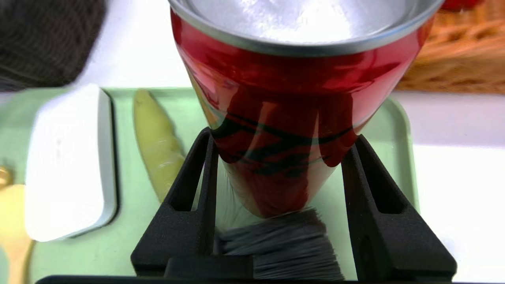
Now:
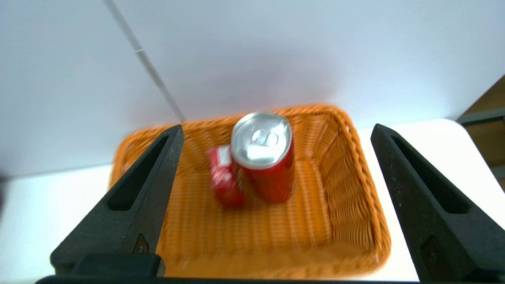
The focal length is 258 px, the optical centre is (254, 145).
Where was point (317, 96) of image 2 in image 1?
out of view
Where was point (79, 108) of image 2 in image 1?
out of view
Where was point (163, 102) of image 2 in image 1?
out of view
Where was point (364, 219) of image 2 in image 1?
out of view
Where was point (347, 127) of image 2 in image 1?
out of view
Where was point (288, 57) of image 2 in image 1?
out of view
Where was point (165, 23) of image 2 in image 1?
out of view
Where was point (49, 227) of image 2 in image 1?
[154, 51]
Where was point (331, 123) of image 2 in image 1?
out of view
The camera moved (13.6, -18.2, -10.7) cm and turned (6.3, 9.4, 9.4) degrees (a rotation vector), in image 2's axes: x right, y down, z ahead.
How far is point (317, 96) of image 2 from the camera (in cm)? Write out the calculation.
Same point in image 1: out of view, so can't triangulate
Depth by eye: about 33.3 cm
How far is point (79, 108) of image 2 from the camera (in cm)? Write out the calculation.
Same point in image 1: out of view, so can't triangulate
Depth by eye: about 30.1 cm
